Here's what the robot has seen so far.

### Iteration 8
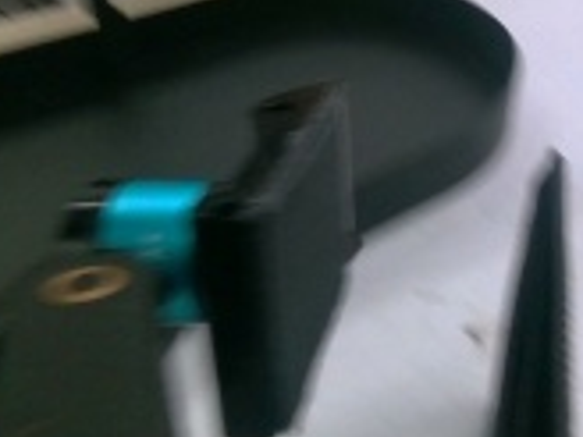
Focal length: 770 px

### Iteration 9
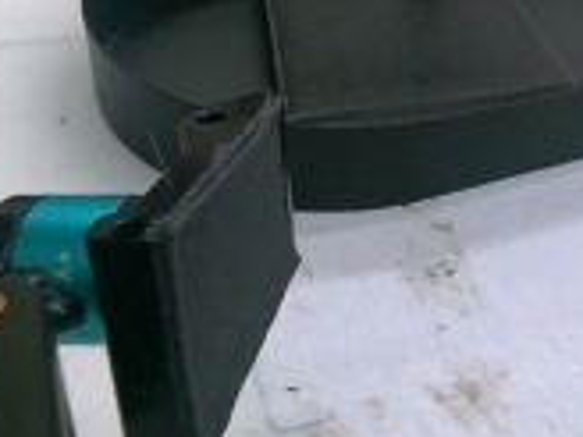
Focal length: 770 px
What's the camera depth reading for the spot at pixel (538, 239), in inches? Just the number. 8.5
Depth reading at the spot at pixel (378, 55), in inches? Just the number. 10.9
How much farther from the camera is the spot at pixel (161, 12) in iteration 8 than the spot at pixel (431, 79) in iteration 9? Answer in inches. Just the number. 3.7
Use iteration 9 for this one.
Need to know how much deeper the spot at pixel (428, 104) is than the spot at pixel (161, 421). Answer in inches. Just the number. 6.6
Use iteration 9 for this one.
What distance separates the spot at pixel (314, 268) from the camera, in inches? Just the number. 8.3
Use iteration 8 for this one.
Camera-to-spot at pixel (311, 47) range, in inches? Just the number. 14.9
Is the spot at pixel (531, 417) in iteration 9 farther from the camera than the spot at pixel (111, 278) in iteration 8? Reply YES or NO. YES
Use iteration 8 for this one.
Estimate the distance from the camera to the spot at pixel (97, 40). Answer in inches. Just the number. 13.6
